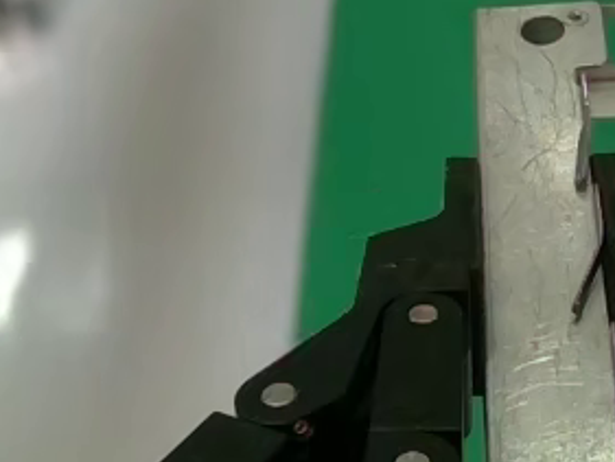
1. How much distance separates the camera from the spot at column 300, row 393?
11.2 cm
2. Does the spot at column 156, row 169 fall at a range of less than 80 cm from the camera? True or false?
True
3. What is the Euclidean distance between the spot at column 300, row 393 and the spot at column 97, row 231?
29.6 cm
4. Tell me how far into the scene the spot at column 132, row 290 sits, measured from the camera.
37.7 cm
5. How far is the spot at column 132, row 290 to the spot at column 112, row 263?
1.7 cm
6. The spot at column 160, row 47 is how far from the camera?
41.3 cm
